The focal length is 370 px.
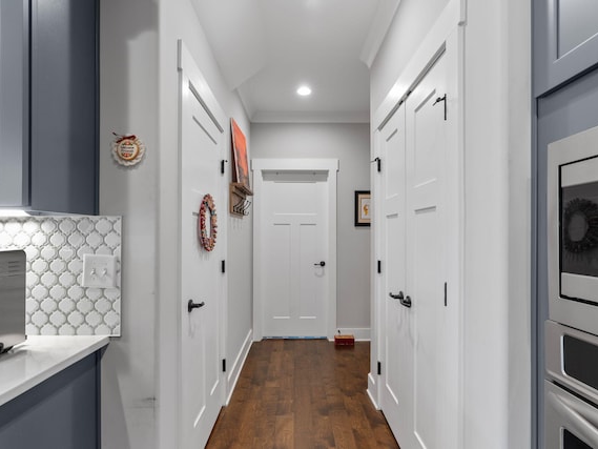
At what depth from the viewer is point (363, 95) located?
3.81m

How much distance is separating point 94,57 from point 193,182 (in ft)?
2.53

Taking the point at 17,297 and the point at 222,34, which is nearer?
the point at 17,297

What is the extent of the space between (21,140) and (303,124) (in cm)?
360

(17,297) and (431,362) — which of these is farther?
(431,362)

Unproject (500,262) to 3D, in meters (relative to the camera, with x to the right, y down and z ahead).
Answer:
(0.57, 0.11, 1.05)

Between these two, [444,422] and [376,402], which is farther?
[376,402]

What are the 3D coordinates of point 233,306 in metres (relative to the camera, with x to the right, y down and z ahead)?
(-0.56, 0.71, 3.18)

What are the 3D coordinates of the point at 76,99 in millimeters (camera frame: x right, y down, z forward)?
(-739, -415, 1228)

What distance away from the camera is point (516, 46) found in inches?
39.7

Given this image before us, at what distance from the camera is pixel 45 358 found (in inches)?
43.7

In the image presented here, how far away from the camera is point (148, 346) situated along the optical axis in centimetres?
133

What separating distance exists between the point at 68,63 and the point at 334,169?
338 centimetres

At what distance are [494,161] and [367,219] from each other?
10.9 feet

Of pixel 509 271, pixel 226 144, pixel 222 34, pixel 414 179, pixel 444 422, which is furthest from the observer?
pixel 226 144

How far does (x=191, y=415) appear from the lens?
1878 millimetres

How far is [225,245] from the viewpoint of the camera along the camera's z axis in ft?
9.01

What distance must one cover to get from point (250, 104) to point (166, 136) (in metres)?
2.70

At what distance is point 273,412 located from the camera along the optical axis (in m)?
2.60

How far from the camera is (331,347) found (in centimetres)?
409

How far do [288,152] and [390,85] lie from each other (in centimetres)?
216

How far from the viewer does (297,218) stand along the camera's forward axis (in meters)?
4.45

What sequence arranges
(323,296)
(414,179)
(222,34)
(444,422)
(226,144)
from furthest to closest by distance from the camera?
(323,296) > (226,144) > (222,34) > (414,179) > (444,422)
